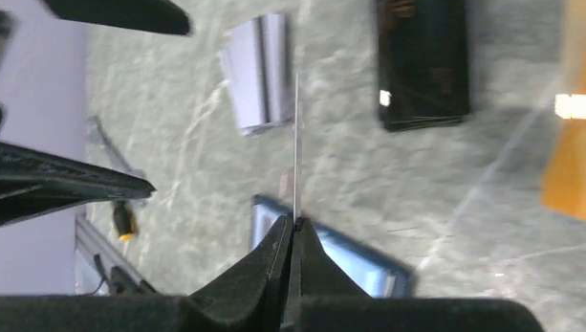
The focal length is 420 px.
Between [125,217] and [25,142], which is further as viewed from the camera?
[25,142]

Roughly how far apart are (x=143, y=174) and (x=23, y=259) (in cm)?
36.5

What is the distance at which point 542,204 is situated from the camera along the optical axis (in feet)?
0.62

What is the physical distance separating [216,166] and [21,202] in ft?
0.78

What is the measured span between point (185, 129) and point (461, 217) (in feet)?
1.04

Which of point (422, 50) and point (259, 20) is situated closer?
point (422, 50)

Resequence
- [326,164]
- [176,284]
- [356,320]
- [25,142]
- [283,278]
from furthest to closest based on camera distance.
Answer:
[25,142]
[176,284]
[326,164]
[283,278]
[356,320]

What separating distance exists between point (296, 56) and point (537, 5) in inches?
6.76

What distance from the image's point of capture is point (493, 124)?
0.704 feet

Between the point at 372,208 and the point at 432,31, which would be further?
the point at 372,208

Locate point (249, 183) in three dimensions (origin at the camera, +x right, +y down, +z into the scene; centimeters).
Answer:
(-3.8, 1.6, 37.7)

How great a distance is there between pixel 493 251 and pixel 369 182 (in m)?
0.09

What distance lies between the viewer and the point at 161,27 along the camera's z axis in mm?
220

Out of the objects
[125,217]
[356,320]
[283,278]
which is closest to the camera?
[356,320]

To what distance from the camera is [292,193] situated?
33.6cm

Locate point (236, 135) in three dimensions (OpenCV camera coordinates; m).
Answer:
(-0.052, -0.028, 0.388)

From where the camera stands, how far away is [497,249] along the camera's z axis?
0.22 metres

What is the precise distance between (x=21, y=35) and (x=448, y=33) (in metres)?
0.67

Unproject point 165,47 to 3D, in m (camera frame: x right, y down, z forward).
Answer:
(-0.144, -0.135, 0.480)

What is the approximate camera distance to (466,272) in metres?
0.23

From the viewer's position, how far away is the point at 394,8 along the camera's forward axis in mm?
241

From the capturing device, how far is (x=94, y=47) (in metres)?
0.66

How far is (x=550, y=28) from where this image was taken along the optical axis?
0.19 meters
